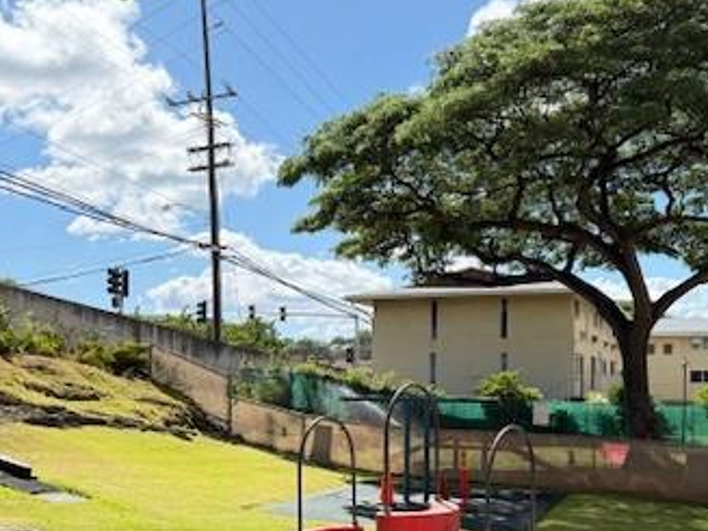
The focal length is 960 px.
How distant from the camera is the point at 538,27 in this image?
68.1ft

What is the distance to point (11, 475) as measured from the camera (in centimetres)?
1263

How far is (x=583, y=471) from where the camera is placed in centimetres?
1916

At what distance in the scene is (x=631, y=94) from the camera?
18.7m

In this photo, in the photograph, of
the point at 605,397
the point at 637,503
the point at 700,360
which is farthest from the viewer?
the point at 700,360

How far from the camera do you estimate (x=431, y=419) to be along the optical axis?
8.00 m

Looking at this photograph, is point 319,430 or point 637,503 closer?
point 637,503

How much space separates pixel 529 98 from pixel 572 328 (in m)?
18.0

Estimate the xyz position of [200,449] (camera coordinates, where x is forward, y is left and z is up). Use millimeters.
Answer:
(20112, 3286, -3934)

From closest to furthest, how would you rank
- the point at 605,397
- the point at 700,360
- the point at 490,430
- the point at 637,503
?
the point at 637,503 < the point at 490,430 < the point at 605,397 < the point at 700,360

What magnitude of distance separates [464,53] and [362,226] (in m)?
4.48

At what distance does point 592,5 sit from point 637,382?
8426mm

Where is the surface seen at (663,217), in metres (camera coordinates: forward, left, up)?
(23.21, -7.26, 1.07)

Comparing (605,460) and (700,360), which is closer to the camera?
(605,460)

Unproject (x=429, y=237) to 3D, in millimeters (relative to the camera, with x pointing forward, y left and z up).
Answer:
(22957, -1772, 628)

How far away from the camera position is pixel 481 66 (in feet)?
66.8

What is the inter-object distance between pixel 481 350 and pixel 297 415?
51.5ft

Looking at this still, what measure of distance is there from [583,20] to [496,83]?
232cm

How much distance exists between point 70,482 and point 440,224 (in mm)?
11661

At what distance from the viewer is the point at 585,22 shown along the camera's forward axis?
1989 centimetres

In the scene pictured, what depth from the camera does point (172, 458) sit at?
721 inches

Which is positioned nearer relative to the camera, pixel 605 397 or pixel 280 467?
pixel 280 467

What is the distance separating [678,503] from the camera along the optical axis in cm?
1797
